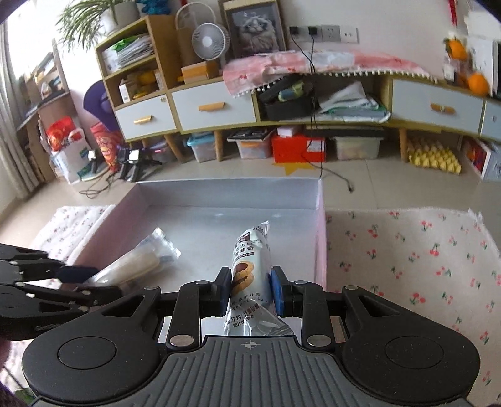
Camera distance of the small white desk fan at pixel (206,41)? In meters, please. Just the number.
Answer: 0.808
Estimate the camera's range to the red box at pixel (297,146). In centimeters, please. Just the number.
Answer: 94.2
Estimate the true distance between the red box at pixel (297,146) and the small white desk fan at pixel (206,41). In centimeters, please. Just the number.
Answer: 63.7
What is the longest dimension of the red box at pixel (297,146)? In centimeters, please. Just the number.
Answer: 22.7
